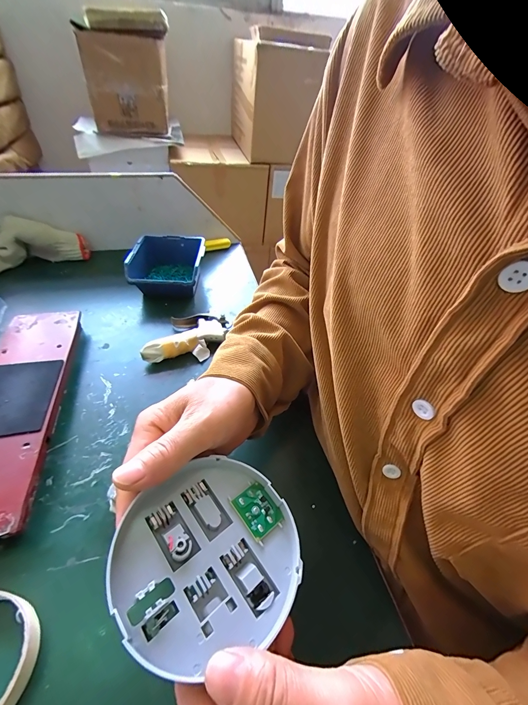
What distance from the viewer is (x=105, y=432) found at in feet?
1.102

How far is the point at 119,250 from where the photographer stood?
626 mm

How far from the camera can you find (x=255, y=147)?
127.6 centimetres

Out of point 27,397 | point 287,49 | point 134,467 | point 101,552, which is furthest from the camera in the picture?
point 287,49

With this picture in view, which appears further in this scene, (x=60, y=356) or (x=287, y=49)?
(x=287, y=49)

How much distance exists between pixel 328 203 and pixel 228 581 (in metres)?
0.258

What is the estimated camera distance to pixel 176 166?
3.995ft

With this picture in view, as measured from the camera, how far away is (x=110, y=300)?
0.506 m

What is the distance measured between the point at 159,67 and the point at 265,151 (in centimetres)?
47.3

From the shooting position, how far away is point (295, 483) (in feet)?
1.249

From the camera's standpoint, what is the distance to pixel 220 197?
134.0 centimetres

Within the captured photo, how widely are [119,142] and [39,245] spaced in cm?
96.5

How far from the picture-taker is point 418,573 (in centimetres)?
22.6

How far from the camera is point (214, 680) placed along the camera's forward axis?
0.136 m

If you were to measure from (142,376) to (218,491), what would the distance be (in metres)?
0.235

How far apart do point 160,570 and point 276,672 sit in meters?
0.077

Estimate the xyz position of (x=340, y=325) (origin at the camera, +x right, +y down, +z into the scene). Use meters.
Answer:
(0.054, -0.019, 0.215)

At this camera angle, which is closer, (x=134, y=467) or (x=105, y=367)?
(x=134, y=467)

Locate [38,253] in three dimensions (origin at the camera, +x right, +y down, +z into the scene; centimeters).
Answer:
(-40.9, -17.9, 55.8)

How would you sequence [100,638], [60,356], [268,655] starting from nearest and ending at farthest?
[268,655], [100,638], [60,356]

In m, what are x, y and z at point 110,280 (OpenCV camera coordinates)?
(-0.275, -0.130, 0.553)

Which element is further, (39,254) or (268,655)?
(39,254)

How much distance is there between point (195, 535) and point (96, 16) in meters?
1.629
